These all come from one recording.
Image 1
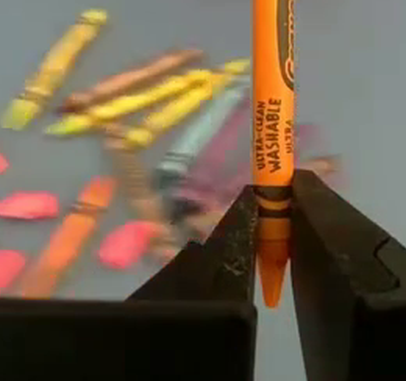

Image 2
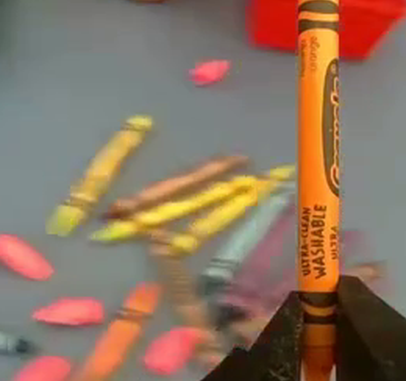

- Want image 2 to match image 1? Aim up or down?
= down
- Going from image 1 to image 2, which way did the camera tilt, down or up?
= up
